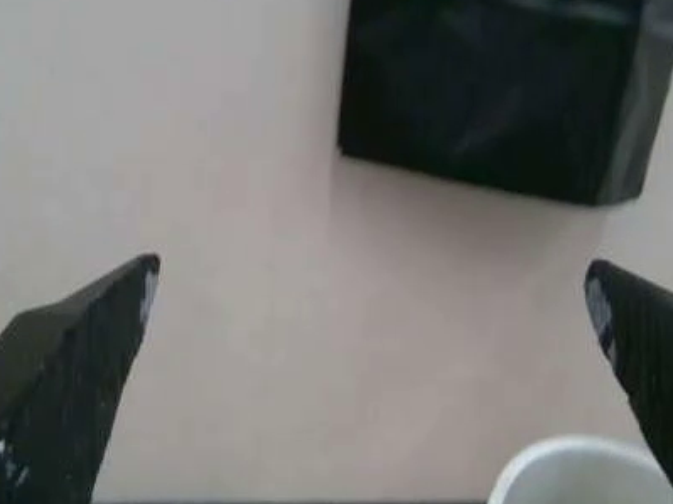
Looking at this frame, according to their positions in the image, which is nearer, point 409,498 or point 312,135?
point 312,135

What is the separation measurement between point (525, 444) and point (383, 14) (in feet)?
1.490

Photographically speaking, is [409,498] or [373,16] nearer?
[373,16]

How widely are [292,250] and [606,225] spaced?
33.7 centimetres

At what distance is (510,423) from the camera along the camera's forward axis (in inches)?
26.62

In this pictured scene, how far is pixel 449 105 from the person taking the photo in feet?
1.556

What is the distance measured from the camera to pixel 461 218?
1.850 ft

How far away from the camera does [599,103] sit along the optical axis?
0.459m

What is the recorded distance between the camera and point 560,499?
49.6cm

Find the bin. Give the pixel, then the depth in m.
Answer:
(576, 489), 0.495 m

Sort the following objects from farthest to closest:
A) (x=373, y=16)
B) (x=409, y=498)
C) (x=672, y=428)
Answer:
(x=409, y=498)
(x=373, y=16)
(x=672, y=428)

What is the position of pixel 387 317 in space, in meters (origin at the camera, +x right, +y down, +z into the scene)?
(0.054, 0.054, 0.594)

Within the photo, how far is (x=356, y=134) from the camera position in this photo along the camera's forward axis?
48.7 cm

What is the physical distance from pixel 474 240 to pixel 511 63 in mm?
157

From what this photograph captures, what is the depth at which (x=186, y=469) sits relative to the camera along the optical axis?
0.631 meters

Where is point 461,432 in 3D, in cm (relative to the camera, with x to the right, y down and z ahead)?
(15.3, 16.7, 67.0)

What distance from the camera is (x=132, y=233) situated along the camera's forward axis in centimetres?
51.8

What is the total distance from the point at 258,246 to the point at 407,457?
0.287 metres
